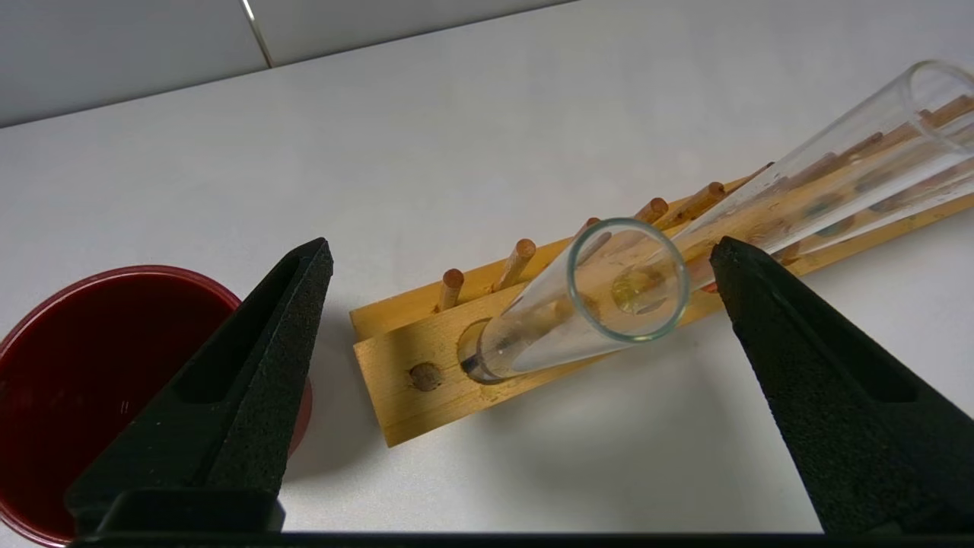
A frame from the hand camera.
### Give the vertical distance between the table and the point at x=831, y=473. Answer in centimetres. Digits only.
17.2

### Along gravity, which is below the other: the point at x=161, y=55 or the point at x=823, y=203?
point at x=161, y=55

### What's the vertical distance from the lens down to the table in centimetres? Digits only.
25.1

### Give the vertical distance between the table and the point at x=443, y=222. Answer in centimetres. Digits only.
0.0

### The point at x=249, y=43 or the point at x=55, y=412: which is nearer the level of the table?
point at x=249, y=43

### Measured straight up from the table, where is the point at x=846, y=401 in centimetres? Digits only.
17.9

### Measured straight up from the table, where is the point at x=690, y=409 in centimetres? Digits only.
0.0

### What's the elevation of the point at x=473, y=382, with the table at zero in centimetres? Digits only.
8.9

